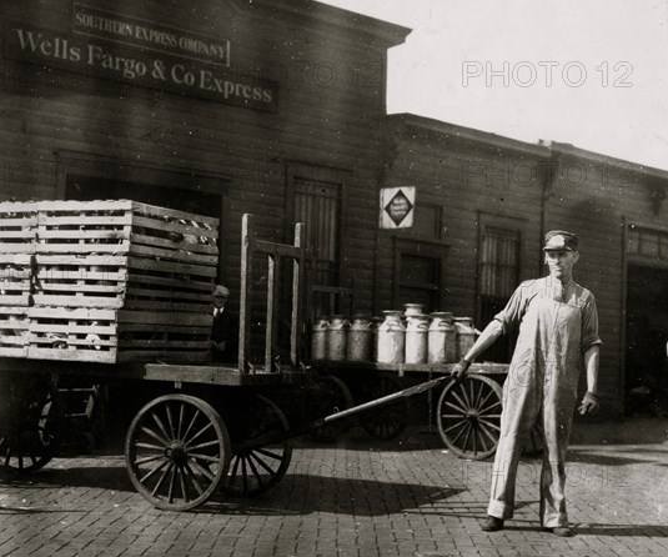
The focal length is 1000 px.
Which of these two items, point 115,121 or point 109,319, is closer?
point 109,319

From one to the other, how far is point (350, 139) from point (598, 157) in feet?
22.6

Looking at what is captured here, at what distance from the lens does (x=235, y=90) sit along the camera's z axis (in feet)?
46.9

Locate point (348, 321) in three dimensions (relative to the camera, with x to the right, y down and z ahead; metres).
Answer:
(0.20, 0.56, 13.16)

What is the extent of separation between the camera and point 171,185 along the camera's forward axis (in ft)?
44.4

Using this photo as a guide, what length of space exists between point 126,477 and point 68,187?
5067 millimetres

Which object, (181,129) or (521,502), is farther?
(181,129)

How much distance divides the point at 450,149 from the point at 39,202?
10.9 meters

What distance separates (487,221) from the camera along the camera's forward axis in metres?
18.6

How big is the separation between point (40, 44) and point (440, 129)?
7399 mm

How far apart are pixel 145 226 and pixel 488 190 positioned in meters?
11.8

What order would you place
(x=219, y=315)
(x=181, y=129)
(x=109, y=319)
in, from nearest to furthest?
1. (x=109, y=319)
2. (x=219, y=315)
3. (x=181, y=129)

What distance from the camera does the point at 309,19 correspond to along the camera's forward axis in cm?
1520

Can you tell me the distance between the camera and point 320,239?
1566cm

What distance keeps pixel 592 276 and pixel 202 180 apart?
10305 mm

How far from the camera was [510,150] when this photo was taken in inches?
740

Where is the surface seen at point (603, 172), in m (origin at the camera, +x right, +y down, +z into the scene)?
(5.61, -2.20, 20.89)

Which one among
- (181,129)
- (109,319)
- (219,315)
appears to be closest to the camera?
(109,319)

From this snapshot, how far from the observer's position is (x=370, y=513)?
7.69 meters

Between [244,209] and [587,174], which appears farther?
[587,174]

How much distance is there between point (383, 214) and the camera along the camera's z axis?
14829 mm

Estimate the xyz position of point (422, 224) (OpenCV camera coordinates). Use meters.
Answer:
(1.54, -0.94, 17.43)

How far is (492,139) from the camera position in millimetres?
18292
